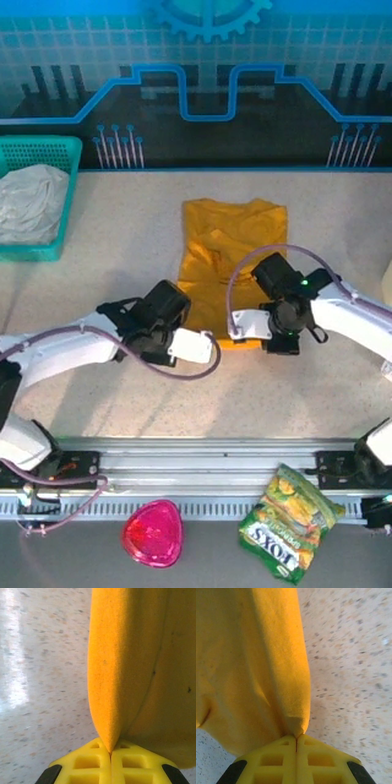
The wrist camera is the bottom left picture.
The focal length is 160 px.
A straight line from point (19,660) to the t-shirt located at (161,661) would be 4.5 inches long.
From the look of it, the t-shirt located at (161,661) is 4.9 inches from the camera.
Between point (142,723) and point (74,754), the lens is nearest to point (74,754).
The estimated distance from point (136,757) to point (142,723) is 2.4 inches.
From the look of it, point (37,680) is 5.4 inches from the camera.
